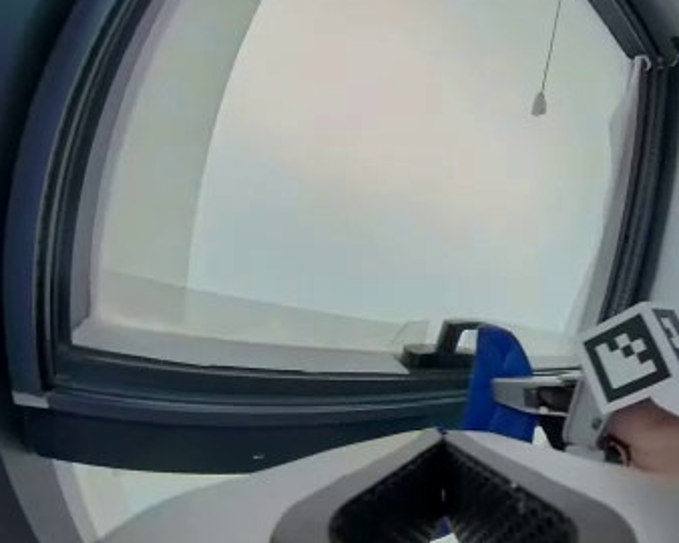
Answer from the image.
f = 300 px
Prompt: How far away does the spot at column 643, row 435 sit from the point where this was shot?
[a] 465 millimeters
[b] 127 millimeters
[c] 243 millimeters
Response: b

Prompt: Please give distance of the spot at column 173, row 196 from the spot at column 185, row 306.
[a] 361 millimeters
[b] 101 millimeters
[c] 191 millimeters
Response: b

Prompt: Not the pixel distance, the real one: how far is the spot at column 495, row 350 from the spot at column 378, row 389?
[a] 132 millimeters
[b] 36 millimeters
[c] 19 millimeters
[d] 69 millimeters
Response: a

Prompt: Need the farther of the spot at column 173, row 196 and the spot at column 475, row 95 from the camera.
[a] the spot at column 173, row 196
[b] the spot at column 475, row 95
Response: b

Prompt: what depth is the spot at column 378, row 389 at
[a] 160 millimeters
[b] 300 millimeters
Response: b

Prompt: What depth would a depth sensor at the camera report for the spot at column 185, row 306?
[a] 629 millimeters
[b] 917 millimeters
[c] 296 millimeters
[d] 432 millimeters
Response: c

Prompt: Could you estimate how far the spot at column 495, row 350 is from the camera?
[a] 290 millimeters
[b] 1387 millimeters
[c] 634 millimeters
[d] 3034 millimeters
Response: a

